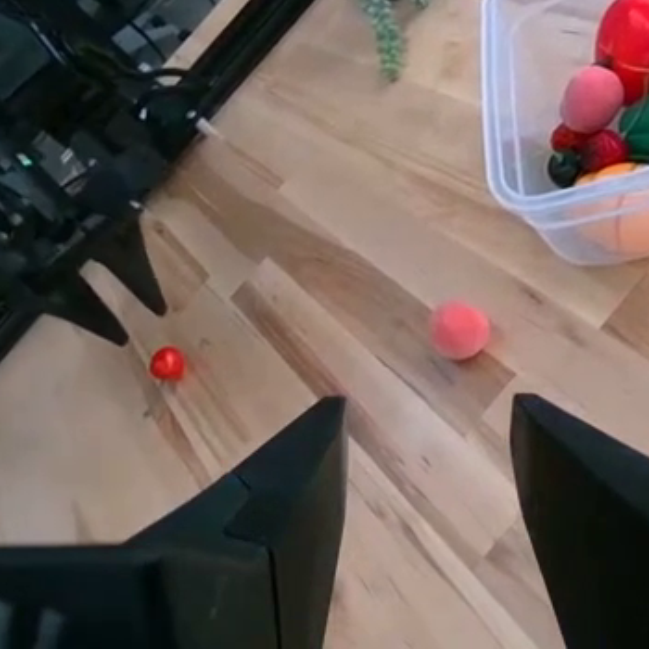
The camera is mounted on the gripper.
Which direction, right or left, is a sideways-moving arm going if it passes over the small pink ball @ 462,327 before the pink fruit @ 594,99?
right

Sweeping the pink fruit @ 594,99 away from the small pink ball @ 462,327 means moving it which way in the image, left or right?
right

